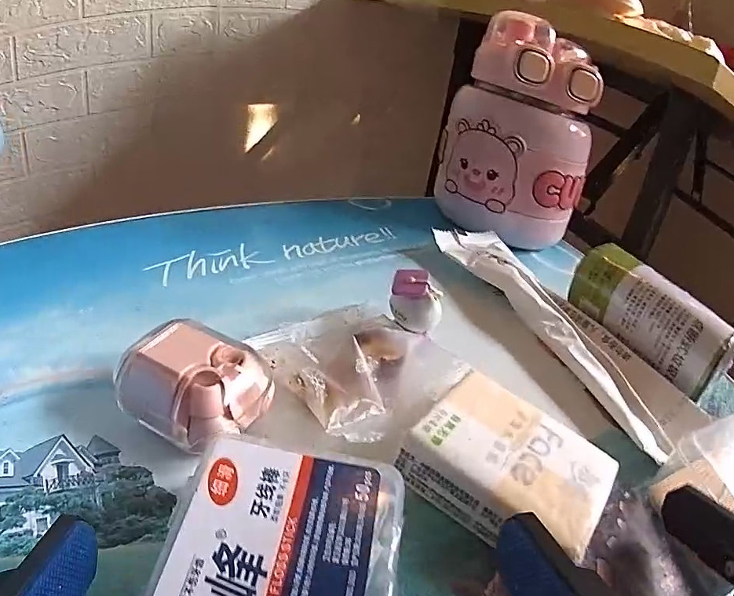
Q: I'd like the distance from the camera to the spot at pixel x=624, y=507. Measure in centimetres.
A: 14.9 centimetres
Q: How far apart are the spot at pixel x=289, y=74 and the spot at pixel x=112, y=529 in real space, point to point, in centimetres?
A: 73.3 centimetres
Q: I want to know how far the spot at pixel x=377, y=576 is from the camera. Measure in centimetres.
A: 9.1 centimetres
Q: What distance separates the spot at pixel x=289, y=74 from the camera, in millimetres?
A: 706 millimetres
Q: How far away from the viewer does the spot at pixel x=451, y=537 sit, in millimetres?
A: 129 millimetres
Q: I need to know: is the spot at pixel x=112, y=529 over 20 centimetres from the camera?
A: No
